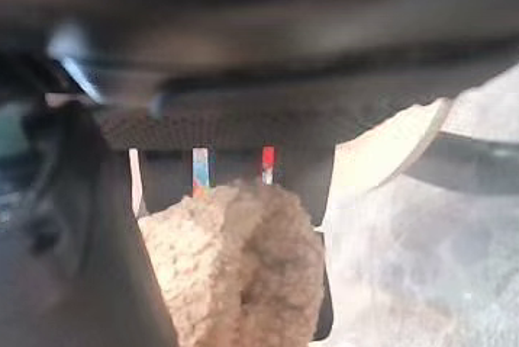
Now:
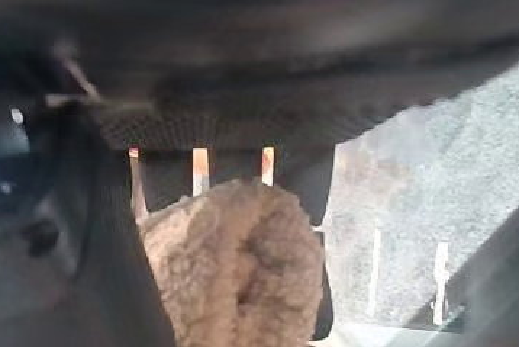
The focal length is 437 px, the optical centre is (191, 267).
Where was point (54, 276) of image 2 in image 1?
on the gripper
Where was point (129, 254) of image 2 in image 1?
on the gripper
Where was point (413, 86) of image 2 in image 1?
on the gripper
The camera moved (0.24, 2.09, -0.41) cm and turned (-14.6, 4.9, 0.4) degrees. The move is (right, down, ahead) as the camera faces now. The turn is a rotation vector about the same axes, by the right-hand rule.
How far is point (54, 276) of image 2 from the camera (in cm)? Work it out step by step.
In image 1: it moves with the camera, so can't triangulate
Estimated depth ≈ 5.9 cm
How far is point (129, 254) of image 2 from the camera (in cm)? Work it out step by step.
In image 1: it moves with the camera, so can't triangulate
Estimated depth ≈ 6.8 cm
